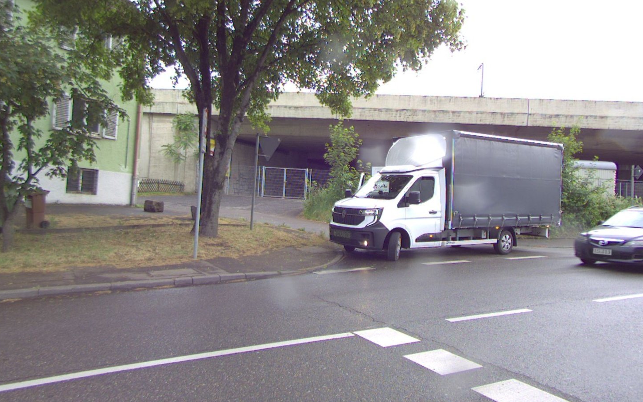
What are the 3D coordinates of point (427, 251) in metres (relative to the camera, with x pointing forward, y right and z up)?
(11.90, 2.81, -1.29)

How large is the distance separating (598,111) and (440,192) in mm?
23352

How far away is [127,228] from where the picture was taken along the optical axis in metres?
10.9

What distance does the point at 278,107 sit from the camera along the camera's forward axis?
30.7 metres

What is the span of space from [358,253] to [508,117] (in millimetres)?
22484

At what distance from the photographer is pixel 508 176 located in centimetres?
1283

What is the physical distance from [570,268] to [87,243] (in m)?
10.6

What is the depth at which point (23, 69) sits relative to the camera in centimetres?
630

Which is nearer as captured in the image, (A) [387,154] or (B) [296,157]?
(A) [387,154]

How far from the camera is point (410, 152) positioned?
469 inches

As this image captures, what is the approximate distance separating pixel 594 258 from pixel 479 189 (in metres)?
3.18

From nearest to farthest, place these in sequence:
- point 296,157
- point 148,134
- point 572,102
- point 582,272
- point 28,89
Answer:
point 28,89 → point 582,272 → point 572,102 → point 148,134 → point 296,157

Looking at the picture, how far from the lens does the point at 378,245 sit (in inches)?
416

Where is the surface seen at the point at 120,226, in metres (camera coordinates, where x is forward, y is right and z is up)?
(11.18, -5.28, -0.66)

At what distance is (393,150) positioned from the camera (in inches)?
493

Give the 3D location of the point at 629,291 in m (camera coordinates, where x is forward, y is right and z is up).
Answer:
(7.52, 5.03, -1.43)

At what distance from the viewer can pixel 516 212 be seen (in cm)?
1317

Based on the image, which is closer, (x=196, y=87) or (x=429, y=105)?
(x=196, y=87)

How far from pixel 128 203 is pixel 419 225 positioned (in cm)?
1212

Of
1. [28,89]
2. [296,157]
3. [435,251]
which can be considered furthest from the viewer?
[296,157]

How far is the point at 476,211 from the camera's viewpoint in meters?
12.1

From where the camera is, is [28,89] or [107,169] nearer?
[28,89]

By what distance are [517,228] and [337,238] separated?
6695 mm
